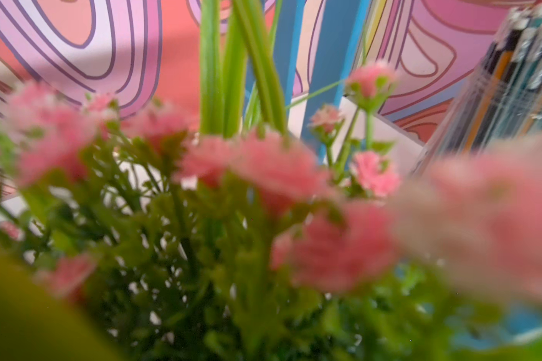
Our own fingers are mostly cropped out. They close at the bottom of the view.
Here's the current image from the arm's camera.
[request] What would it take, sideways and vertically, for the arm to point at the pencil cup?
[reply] That's 22 centimeters right and 6 centimeters up.
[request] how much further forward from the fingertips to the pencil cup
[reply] About 17 centimeters.
